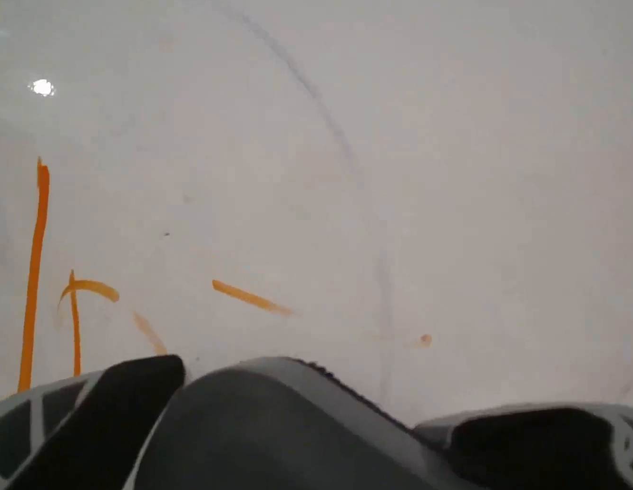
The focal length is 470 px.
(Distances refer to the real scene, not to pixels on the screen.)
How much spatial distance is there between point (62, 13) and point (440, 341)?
0.154 metres

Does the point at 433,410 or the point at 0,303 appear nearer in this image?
the point at 433,410

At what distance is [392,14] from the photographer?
0.363 feet

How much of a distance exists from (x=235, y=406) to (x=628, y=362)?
82mm

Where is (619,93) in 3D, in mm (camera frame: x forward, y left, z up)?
(95, -67, 34)

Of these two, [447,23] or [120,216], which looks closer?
[447,23]

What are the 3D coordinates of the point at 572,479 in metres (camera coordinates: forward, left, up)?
(0.077, -0.046, -0.042)

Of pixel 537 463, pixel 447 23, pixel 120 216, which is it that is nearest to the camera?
pixel 537 463

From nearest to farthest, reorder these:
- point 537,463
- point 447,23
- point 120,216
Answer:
1. point 537,463
2. point 447,23
3. point 120,216

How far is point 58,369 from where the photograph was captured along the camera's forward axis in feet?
0.433

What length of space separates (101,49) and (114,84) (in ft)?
0.045

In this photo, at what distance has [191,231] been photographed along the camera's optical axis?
122 mm

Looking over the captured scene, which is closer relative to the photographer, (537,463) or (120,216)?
(537,463)

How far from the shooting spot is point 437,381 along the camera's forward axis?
0.335 feet

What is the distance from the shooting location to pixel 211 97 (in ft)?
0.404

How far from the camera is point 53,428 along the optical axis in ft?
0.240

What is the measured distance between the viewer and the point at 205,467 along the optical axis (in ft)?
0.282

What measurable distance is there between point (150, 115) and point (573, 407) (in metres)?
0.125

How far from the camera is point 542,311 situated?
9.7cm

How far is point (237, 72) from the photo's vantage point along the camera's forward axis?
0.399ft

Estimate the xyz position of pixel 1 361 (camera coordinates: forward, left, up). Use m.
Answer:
(0.139, 0.101, -0.037)

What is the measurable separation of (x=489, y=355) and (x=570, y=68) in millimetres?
67
